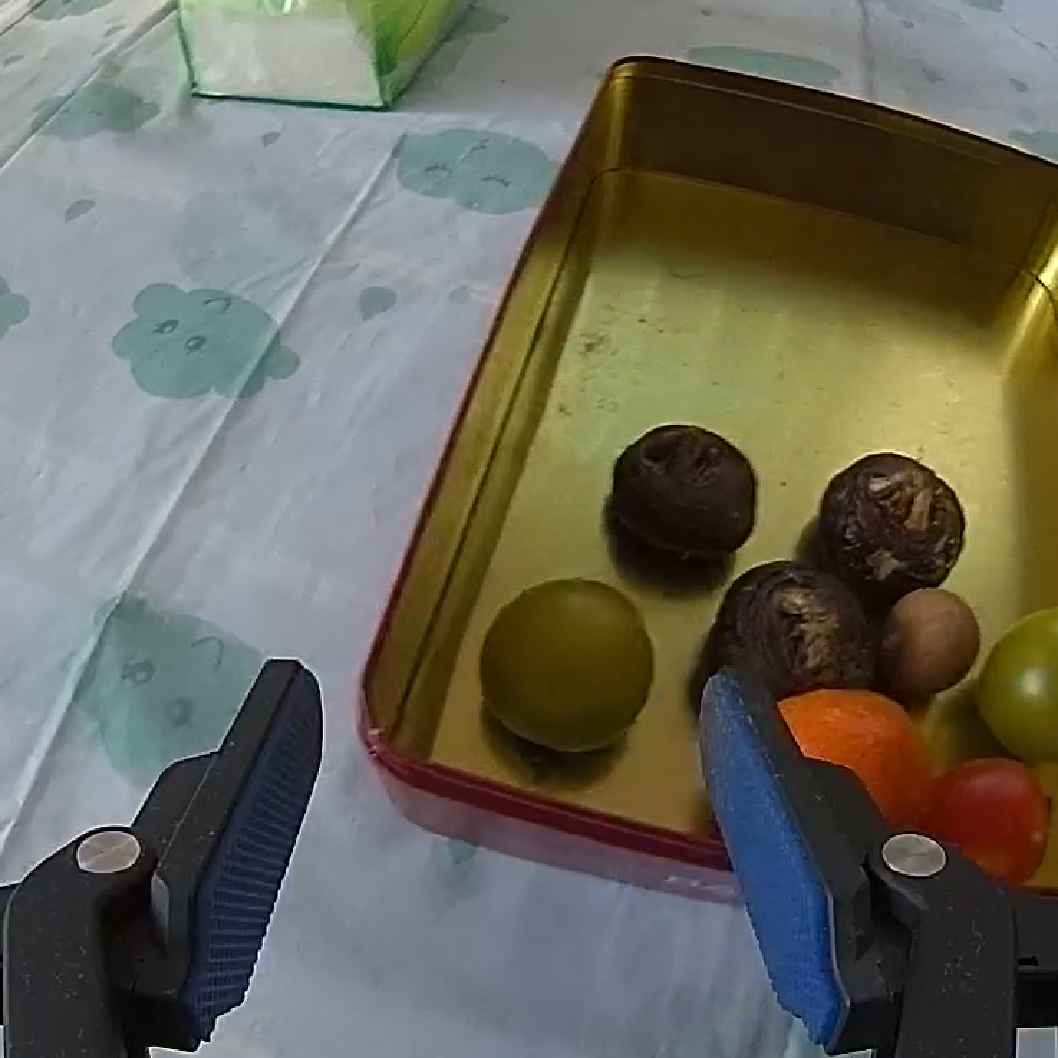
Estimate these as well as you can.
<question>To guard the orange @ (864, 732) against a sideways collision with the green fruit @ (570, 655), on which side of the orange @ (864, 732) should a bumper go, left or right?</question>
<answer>left</answer>
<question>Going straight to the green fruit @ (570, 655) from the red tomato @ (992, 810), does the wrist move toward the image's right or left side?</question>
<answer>left</answer>
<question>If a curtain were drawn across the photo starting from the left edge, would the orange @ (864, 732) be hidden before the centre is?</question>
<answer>no</answer>
